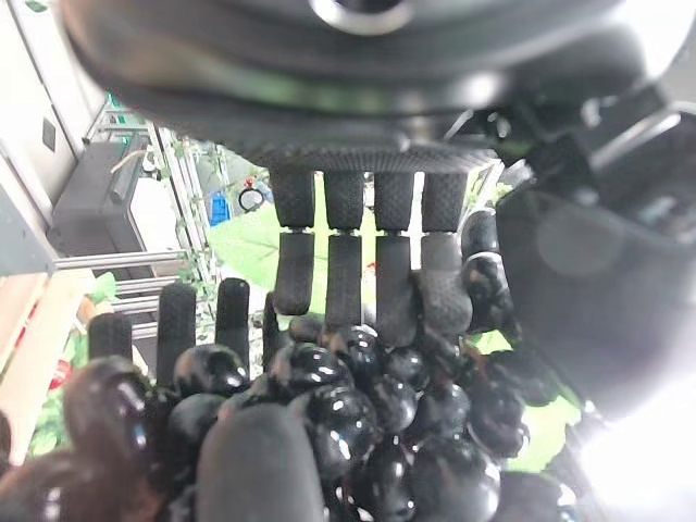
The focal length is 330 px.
Length of the straight line joining the surface at x=530, y=270 and the surface at x=409, y=187?
A. 0.031 m
B. 0.109 m
C. 0.058 m
=> C
Length of the straight line joining the surface at x=377, y=431 and the surface at x=519, y=330?
A. 0.043 m
B. 0.086 m
=> A
Length of the straight line joining the surface at x=339, y=67 and the surface at x=425, y=102? Report lengths in metres.
=> 0.014 m.
Does the surface at x=339, y=67 appear closer to the camera than the surface at x=530, y=270 in this picture?
A. Yes
B. No
=> A
